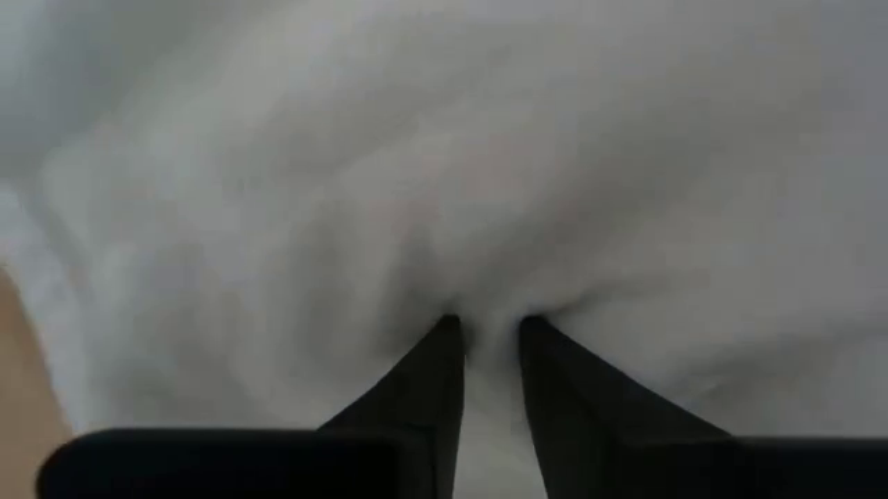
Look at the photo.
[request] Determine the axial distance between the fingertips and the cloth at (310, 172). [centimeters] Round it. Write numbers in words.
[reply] three centimetres
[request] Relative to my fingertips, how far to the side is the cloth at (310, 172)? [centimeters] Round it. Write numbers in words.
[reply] left by five centimetres
